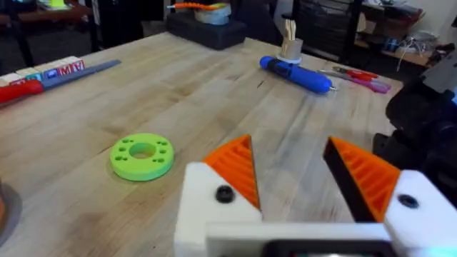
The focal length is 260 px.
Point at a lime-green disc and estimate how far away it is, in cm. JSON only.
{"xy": [141, 156], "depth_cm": 39.4}
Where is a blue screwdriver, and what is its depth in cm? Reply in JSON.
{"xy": [303, 77], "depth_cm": 66.2}
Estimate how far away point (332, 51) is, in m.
1.72
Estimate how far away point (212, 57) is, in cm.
77.0
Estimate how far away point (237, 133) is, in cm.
48.1
